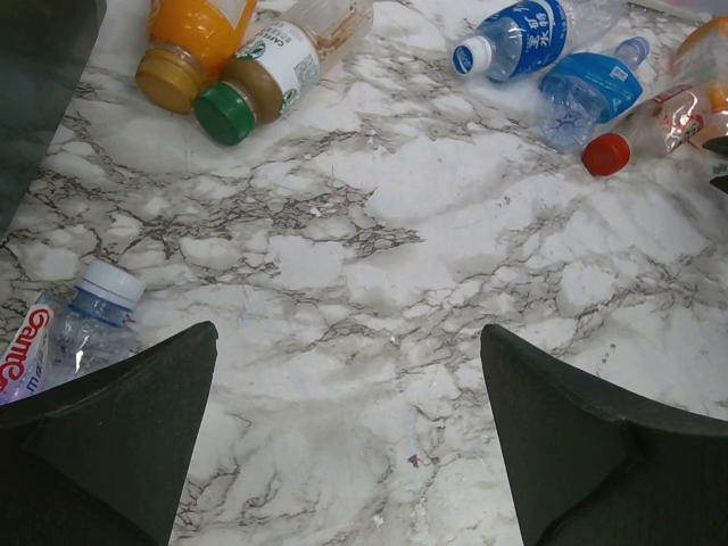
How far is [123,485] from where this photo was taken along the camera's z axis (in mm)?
93

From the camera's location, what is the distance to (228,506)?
0.268 m

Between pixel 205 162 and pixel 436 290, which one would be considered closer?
pixel 205 162

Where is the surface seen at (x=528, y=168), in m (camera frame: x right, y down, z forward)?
(0.157, -0.107, 0.434)

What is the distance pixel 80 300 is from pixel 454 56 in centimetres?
36.5

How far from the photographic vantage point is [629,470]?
0.065 meters

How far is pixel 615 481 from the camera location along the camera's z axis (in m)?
0.068

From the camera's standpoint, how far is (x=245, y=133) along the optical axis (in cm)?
31.1

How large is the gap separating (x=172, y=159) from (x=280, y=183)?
0.253 feet

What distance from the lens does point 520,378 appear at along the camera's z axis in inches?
4.35

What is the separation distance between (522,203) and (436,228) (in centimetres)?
10.2

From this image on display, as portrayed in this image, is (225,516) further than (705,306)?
No

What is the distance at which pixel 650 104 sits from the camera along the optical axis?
1.497 ft

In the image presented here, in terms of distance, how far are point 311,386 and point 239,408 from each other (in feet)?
0.161

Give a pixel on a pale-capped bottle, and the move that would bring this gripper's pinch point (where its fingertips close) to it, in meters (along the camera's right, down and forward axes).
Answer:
[51, 337], offset (-0.159, 0.012, 0.082)

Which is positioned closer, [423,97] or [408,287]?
[408,287]

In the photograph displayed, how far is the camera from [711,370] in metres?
0.446

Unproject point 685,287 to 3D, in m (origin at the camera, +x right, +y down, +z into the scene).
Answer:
(0.337, 0.009, 0.467)
